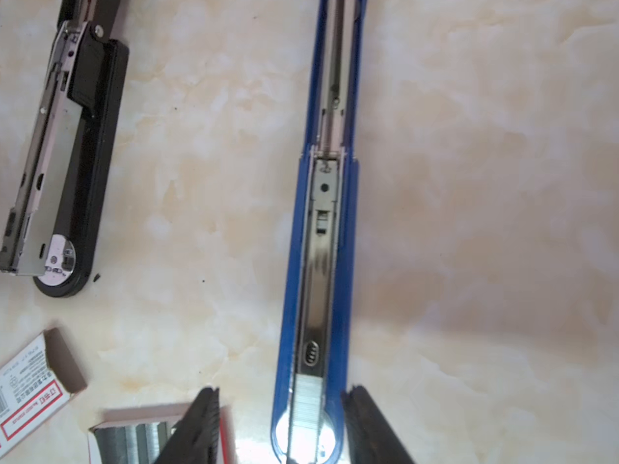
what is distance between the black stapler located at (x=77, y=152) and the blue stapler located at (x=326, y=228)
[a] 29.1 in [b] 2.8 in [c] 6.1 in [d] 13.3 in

c

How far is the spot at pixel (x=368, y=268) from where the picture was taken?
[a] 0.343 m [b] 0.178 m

b

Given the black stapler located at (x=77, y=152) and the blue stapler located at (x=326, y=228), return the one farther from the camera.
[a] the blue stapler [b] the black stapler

b

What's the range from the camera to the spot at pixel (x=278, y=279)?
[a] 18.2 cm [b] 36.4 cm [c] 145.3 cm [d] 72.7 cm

a

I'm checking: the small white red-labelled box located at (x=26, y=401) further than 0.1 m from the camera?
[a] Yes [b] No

a

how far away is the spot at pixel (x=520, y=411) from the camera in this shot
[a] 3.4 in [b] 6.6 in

b

